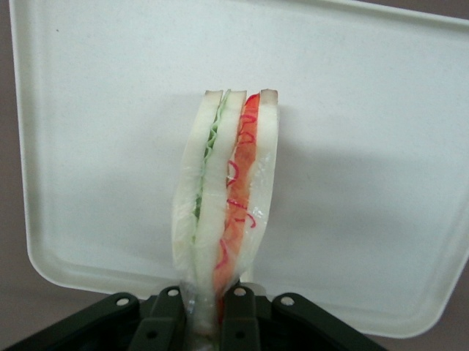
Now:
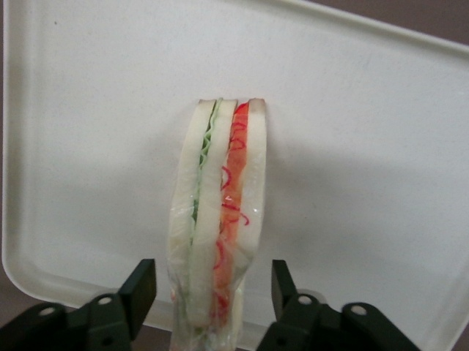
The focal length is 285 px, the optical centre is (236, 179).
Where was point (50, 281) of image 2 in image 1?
[73, 270]
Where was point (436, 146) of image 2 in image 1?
[414, 110]
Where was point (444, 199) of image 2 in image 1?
[426, 159]
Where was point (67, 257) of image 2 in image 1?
[86, 246]
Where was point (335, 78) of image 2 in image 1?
[315, 56]
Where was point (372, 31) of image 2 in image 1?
[344, 10]
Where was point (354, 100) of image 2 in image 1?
[334, 75]
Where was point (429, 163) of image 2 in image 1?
[409, 126]
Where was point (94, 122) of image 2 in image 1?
[100, 118]
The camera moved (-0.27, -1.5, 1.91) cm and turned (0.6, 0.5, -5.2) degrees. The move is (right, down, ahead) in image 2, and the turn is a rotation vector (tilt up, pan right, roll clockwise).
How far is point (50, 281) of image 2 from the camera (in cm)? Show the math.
Match in image 1: (73, 270)
Lens distortion: small
Without the rotation = (73, 270) rotated by (-0.6, -0.5, 5.2) degrees = (61, 258)
Disparity in y = 258 − 281 = -23 px
Pixels from centre = 258 − 179 = 79 px
Depth = (focal length × move down − pixels from centre × move ahead) ÷ disparity = (285 × (-1.5) − 79 × 1.91) ÷ (-23) = (-427.5 − 150.89) ÷ (-23) = -578.39 ÷ (-23) = 25.1 cm
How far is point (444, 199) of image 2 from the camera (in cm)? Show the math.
Match in image 1: (426, 159)
Lens distortion: small
Without the rotation = (426, 159) rotated by (-0.6, -0.5, 5.2) degrees = (423, 179)
Disparity in x = 423 − 444 = -21 px
Pixels from centre = 423 − 236 = 187 px
Depth = (focal length × move right − pixels from centre × move ahead) ÷ disparity = (285 × (-0.27) − 187 × 1.91) ÷ (-21) = (-76.95 − 357.17) ÷ (-21) = -434.12 ÷ (-21) = 20.7 cm
